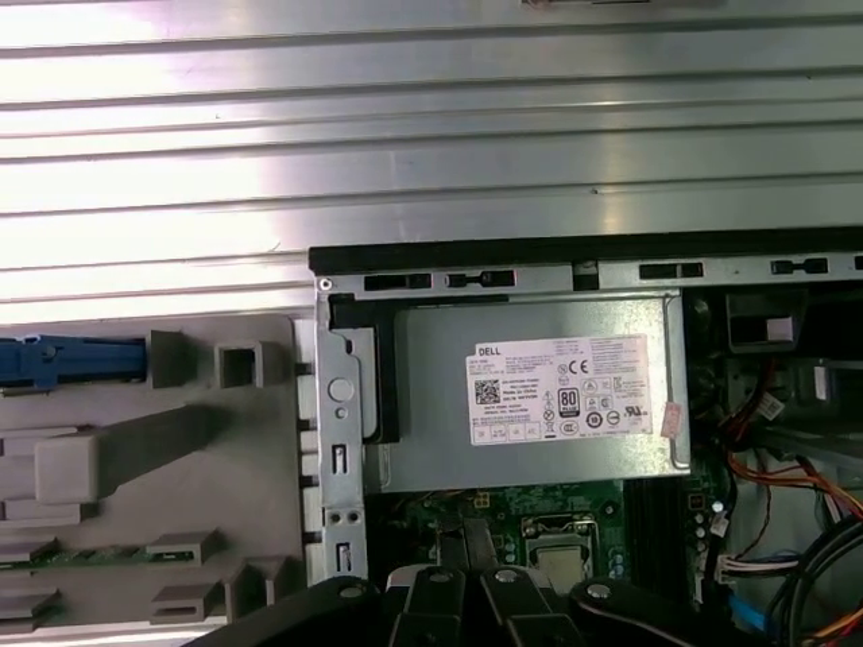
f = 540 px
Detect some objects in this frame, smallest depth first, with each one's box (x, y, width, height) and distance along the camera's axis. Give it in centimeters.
1. blue plastic clip: [0, 336, 147, 55]; 24.2 cm
2. cable bundle: [766, 516, 97, 131]; 30.7 cm
3. cable bundle: [719, 553, 81, 25]; 32.1 cm
4. green circuit board: [0, 546, 194, 26]; 34.8 cm
5. green circuit board: [682, 458, 46, 143]; 36.0 cm
6. green circuit board: [376, 481, 252, 96]; 36.1 cm

